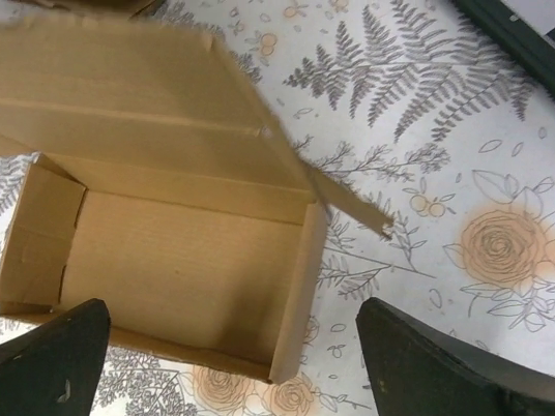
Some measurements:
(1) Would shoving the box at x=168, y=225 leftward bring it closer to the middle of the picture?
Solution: no
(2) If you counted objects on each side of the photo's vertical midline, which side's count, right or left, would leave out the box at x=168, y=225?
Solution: right
